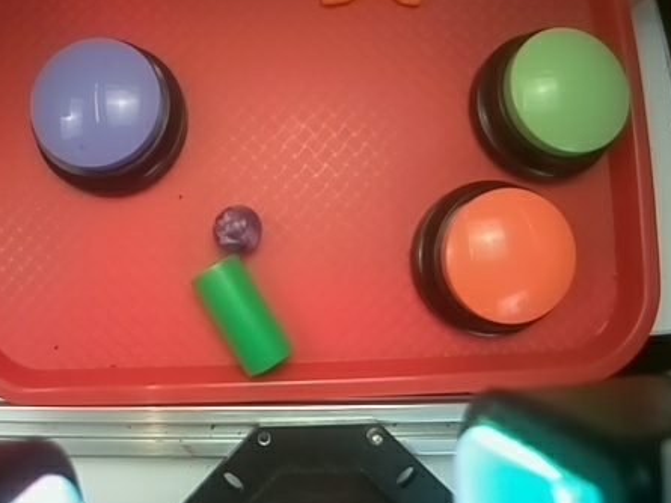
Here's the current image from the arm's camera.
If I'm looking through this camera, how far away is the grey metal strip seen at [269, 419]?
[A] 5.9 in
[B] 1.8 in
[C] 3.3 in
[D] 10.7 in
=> D
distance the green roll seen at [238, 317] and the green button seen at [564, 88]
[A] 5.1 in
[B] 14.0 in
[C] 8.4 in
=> C
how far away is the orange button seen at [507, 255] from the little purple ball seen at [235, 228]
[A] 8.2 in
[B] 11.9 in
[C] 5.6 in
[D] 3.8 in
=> C
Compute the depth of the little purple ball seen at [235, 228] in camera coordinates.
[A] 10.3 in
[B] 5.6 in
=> A
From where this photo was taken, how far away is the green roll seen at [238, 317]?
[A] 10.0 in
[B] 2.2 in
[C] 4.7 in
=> A
